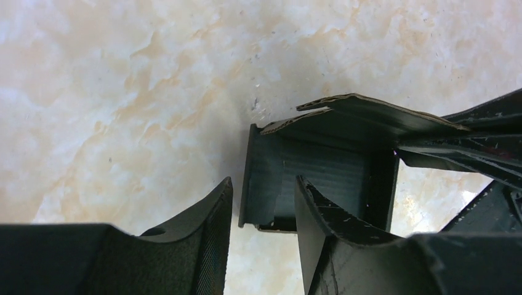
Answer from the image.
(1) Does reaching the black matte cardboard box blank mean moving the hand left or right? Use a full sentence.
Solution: With the gripper as reference, the black matte cardboard box blank sits to the right.
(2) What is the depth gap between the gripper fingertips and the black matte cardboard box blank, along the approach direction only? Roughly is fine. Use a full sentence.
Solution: The black matte cardboard box blank lies ahead of the gripper tips, along the gripper axis, by 0.08 m.
